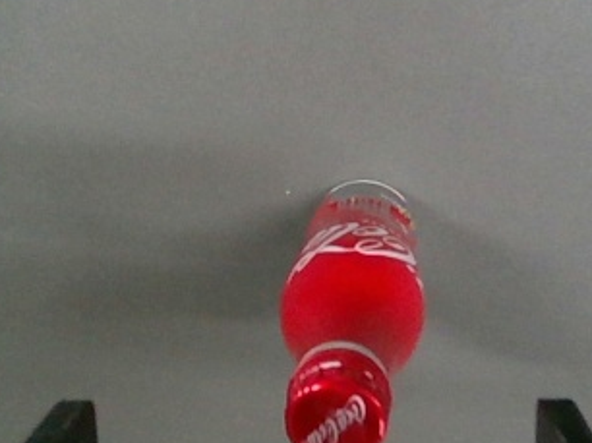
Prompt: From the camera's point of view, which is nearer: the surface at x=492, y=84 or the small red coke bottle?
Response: small red coke bottle

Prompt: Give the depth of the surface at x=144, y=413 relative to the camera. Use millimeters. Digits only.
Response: 408

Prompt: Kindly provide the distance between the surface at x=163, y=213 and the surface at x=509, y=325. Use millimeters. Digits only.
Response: 183

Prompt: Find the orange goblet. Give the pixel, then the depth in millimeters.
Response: Not found.

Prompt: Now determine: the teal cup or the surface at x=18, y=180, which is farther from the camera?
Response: Can't see any teal cup.

